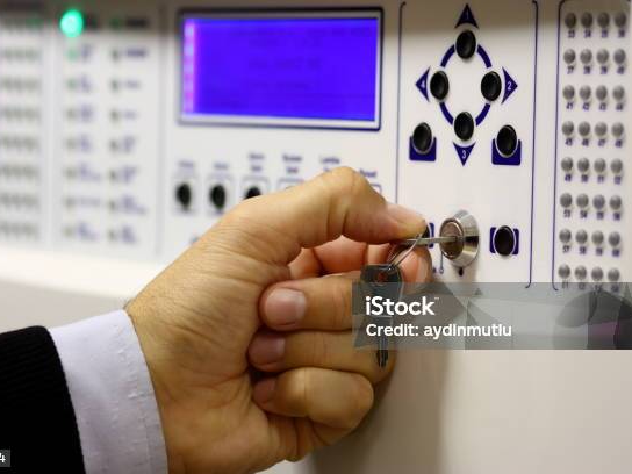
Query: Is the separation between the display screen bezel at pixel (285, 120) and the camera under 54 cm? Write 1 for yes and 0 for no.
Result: 0
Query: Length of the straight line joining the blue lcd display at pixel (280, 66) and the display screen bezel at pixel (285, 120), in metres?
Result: Roughly 0.027 m.
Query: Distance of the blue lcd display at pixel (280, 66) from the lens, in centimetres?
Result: Roughly 83.3 cm.
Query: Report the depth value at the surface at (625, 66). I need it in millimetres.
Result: Roughly 703 mm.
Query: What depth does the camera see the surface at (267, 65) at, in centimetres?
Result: Roughly 83.9 cm.
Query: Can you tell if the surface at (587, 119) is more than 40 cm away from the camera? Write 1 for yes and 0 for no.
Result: 1
